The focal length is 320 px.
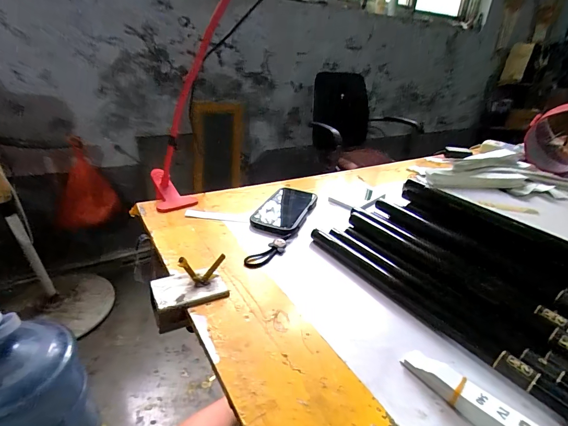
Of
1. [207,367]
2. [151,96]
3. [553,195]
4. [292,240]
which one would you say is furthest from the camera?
[151,96]

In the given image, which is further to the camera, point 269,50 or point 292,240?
point 269,50

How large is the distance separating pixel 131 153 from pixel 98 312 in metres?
0.681

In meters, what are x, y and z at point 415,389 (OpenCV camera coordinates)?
(0.122, 0.164, 0.298)

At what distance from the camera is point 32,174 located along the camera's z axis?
1.273 metres

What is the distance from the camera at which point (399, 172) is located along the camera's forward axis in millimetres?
838

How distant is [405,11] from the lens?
1767mm

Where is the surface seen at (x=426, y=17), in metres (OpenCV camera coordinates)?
(0.839, -1.148, 1.886)

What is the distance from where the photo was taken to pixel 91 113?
1318 millimetres

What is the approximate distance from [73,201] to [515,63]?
109.16 inches

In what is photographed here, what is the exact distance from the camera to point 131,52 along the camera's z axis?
1.325 m

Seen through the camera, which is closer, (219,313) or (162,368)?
(219,313)

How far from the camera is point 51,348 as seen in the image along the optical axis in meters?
0.732

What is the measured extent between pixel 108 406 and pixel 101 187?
83.7cm

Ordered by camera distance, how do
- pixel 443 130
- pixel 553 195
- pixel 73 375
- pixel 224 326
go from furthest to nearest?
pixel 443 130 > pixel 73 375 > pixel 553 195 > pixel 224 326

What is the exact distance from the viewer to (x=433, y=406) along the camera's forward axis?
0.934ft

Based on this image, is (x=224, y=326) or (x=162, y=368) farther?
(x=162, y=368)

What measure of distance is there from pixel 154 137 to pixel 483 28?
6.857 feet

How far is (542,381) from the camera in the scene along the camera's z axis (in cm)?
29.5

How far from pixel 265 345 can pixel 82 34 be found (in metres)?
1.390

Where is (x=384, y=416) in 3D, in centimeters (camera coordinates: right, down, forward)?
(8.6, 17.4, 27.4)

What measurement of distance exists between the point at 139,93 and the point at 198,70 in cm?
28.8

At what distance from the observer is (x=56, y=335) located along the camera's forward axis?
0.753m
